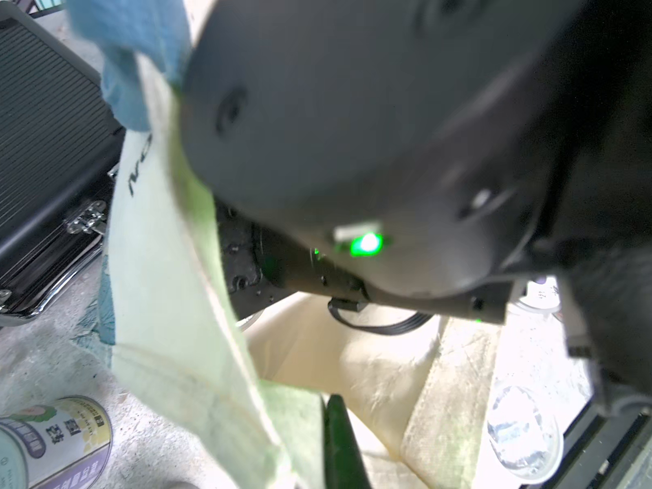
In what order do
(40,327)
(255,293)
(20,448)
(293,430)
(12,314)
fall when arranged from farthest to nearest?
(40,327) → (12,314) → (20,448) → (255,293) → (293,430)

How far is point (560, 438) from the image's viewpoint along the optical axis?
214 mm

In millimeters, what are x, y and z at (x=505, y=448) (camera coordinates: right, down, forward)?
(138, 147, 210)

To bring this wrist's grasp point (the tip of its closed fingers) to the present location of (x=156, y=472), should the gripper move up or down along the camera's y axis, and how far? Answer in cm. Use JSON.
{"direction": "down", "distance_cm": 12.5}

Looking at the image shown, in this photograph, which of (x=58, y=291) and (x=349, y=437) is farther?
(x=58, y=291)

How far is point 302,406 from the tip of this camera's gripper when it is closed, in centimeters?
2.2

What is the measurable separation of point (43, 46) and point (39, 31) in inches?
0.69

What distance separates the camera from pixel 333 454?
6.8cm

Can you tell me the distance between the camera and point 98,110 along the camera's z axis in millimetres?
241

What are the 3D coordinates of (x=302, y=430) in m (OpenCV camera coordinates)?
(-0.006, 0.045, 0.070)

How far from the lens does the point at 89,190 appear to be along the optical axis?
0.23 m

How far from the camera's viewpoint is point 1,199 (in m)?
0.21

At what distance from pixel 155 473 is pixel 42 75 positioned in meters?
0.34

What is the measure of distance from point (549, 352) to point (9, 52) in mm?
597

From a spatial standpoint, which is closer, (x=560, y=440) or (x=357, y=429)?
(x=357, y=429)

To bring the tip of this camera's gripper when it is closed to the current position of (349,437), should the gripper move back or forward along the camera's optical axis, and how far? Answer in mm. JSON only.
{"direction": "back", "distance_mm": 22}

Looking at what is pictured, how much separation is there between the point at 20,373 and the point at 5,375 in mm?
12

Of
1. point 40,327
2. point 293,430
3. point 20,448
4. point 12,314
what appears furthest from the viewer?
point 40,327

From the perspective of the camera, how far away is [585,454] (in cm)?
27.3

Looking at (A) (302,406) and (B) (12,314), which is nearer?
(A) (302,406)

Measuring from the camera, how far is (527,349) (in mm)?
297

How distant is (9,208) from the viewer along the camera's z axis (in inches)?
8.14

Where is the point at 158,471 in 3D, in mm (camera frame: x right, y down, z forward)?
(-139, 177, 220)

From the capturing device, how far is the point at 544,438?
0.706 ft

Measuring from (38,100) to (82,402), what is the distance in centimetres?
24.6

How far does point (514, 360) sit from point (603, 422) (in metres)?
0.10

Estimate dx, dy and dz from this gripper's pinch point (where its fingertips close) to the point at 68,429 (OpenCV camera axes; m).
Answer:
(-0.181, 0.071, 0.093)
